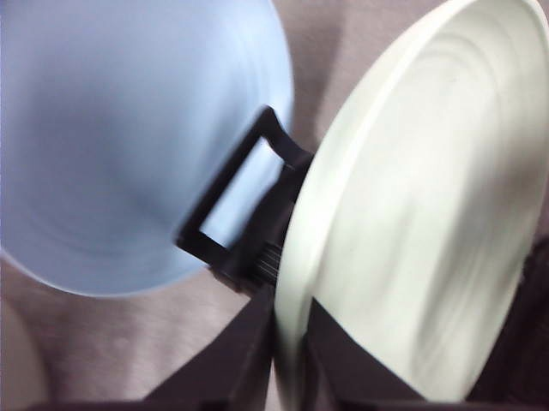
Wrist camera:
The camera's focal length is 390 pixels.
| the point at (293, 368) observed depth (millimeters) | 97 |
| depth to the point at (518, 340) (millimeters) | 229 |
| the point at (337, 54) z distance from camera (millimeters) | 345 |
